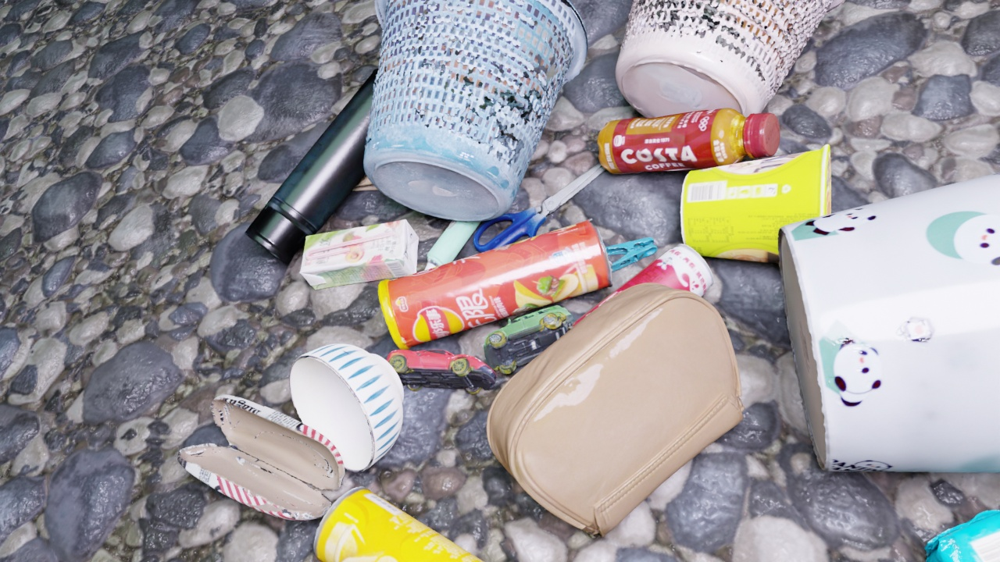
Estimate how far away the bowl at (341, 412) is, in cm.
65.4
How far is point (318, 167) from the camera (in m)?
0.80
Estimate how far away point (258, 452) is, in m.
0.62
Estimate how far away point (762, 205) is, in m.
0.60
